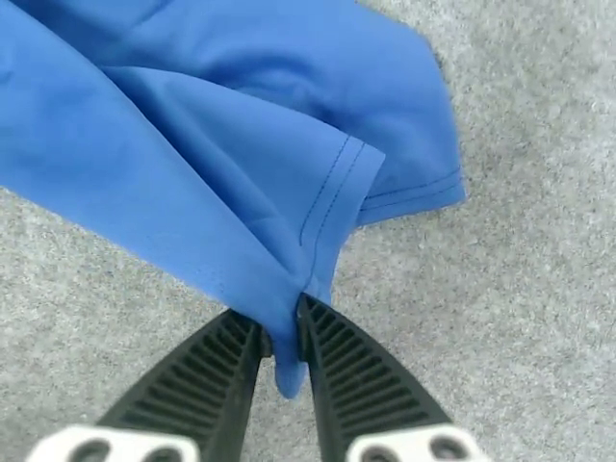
What's the range from the camera to the hemmed sleeve @ (404, 164)? The hemmed sleeve @ (404, 164) lies at roughly 21.8 cm from the camera.
Of the spot at pixel (569, 389) and the spot at pixel (243, 330), which has the smaller depth? Between the spot at pixel (569, 389) and the spot at pixel (243, 330), the one that comes first in depth is the spot at pixel (243, 330).
Out of the spot at pixel (431, 55) and the spot at pixel (529, 185), which is closer in? Comparing how far the spot at pixel (431, 55) and the spot at pixel (529, 185) are from the camera, the nearer is the spot at pixel (431, 55).
Report the point-to-point distance between the hemmed sleeve @ (404, 164) and the spot at pixel (248, 356). The distance of the hemmed sleeve @ (404, 164) from the spot at pixel (248, 356) is about 14.3 cm.
Using depth, how far is the spot at pixel (243, 330) from the spot at pixel (569, 389)? The Euclidean distance from the spot at pixel (243, 330) to the spot at pixel (569, 389) measures 28.4 cm.
